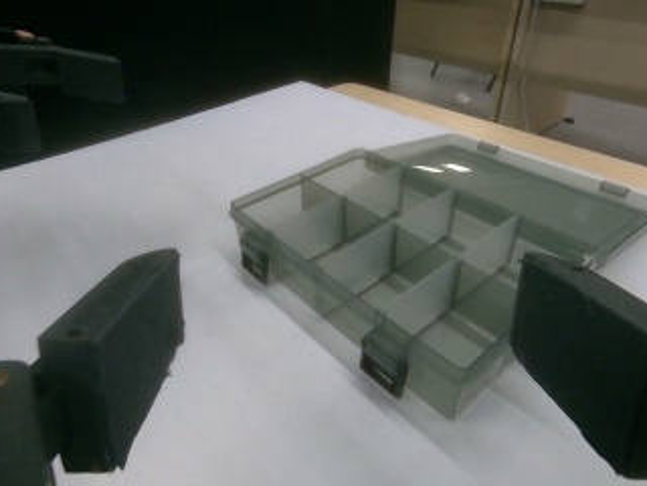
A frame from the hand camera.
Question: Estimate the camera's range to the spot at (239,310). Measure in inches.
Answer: Roughly 11 inches

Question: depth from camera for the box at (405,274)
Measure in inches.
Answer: Roughly 12 inches

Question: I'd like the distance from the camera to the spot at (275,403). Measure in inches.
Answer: Roughly 9 inches

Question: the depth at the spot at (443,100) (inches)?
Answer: Roughly 101 inches

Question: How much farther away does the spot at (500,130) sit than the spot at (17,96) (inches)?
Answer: Roughly 15 inches

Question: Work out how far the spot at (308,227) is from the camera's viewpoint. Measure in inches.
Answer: Roughly 12 inches

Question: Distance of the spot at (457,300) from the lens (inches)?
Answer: Roughly 11 inches

